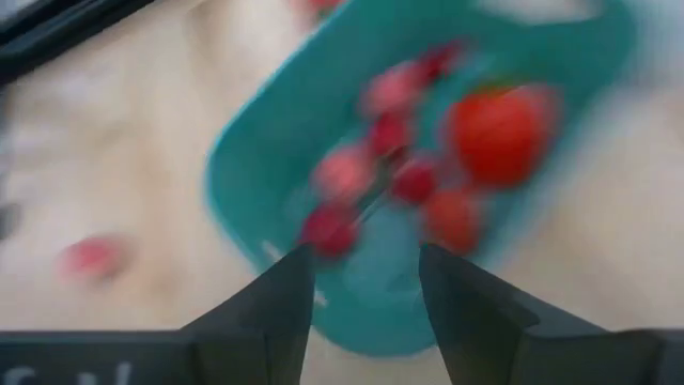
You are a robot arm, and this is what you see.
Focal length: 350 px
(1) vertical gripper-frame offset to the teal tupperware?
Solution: I'd say 1.3 inches up.
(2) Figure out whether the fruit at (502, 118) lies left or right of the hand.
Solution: Right!
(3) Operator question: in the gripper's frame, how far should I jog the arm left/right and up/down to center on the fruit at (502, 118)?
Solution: Go 2.2 inches right and 1.4 inches up.
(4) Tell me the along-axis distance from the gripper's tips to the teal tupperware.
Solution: About 2.6 inches, forward only.
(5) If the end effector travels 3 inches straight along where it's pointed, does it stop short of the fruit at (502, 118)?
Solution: no
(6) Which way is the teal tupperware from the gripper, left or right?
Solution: Left.
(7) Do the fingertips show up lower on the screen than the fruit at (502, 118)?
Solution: Yes.
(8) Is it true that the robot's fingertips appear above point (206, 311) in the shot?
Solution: Yes.
